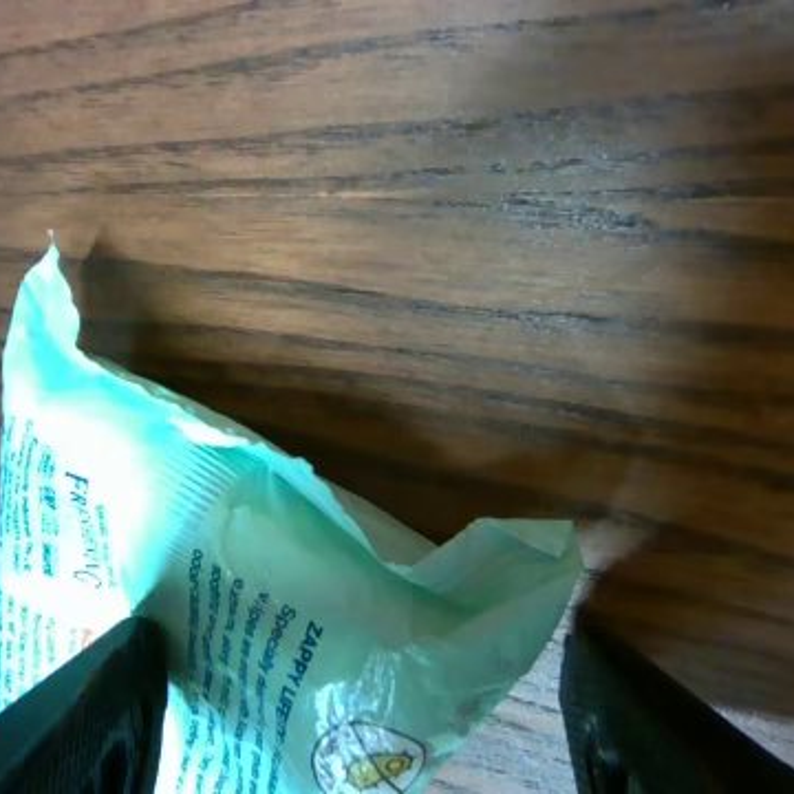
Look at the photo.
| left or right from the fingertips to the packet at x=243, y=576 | left |
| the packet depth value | 8 centimetres |
